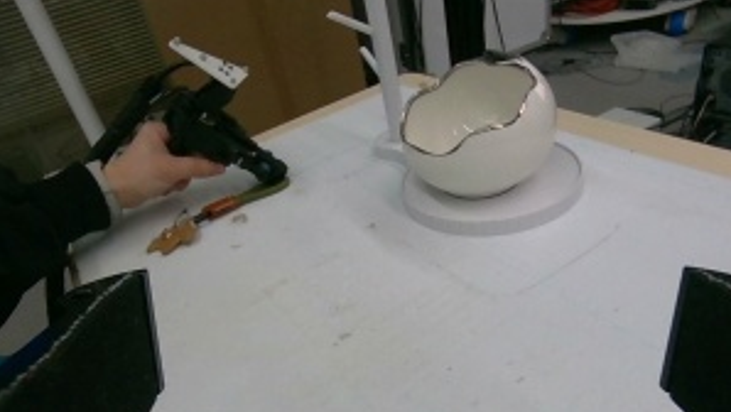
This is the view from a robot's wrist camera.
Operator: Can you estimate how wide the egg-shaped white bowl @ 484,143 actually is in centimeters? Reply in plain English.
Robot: Around 13.2 cm, I'd say.
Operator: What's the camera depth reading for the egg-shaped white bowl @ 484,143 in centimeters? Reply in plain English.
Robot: Approximately 41.3 cm.
